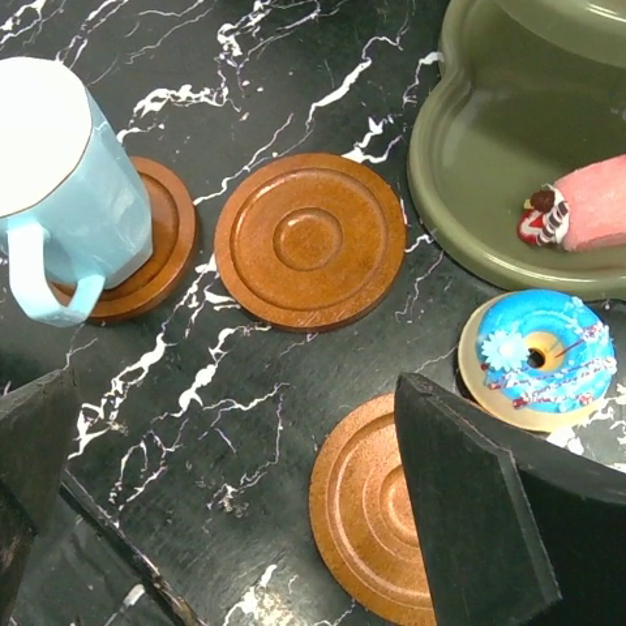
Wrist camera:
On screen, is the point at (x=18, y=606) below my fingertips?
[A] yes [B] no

A

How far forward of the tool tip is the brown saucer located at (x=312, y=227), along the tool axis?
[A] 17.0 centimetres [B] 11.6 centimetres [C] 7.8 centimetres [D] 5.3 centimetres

A

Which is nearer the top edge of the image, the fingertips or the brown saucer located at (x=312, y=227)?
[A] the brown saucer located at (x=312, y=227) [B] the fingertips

A

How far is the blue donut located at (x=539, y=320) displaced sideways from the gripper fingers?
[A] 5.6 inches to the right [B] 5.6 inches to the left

A

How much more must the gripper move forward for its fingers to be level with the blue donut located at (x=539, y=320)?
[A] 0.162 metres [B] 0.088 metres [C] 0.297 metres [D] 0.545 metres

B

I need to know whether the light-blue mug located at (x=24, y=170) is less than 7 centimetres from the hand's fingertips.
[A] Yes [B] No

B

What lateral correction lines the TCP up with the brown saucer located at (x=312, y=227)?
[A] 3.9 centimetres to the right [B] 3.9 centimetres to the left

A

